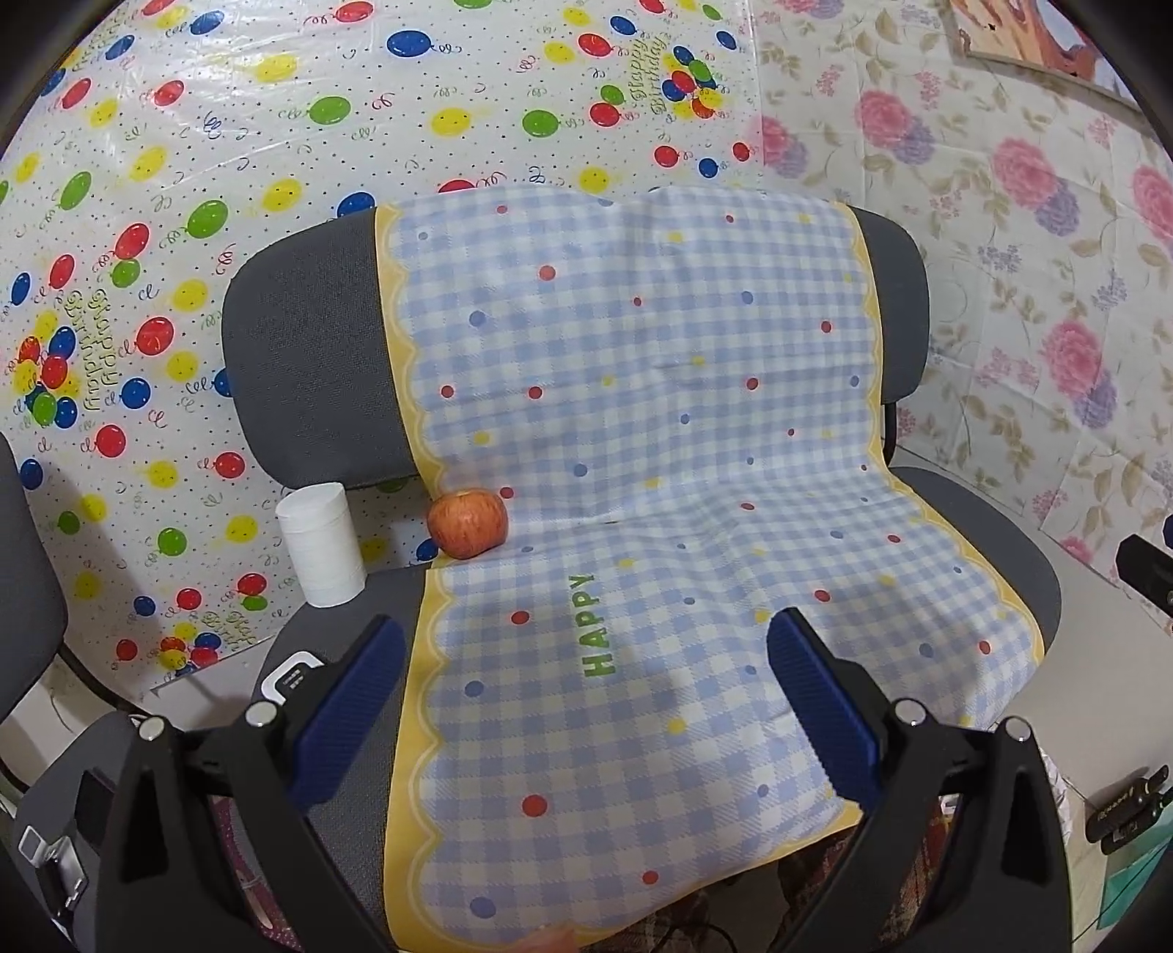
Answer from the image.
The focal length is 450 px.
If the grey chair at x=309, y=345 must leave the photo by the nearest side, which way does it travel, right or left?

Left

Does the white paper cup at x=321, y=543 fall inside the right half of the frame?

No

